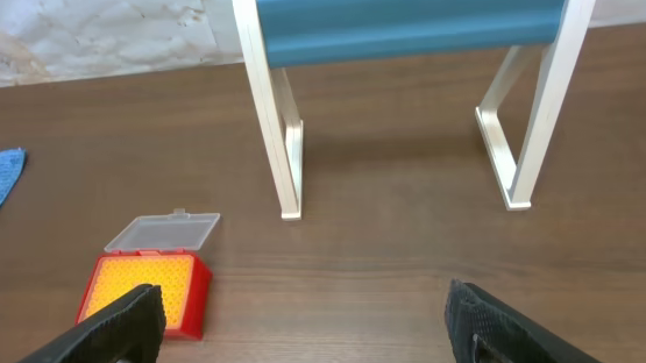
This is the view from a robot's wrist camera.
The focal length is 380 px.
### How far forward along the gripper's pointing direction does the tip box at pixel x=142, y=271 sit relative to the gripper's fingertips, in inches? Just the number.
9.7

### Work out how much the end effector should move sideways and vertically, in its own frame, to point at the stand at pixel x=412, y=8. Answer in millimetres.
87 right, 42 up

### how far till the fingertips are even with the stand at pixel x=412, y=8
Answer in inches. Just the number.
11.0

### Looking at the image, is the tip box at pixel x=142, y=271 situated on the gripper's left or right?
left

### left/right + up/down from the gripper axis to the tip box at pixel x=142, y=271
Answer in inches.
7.4 left, 9.1 down

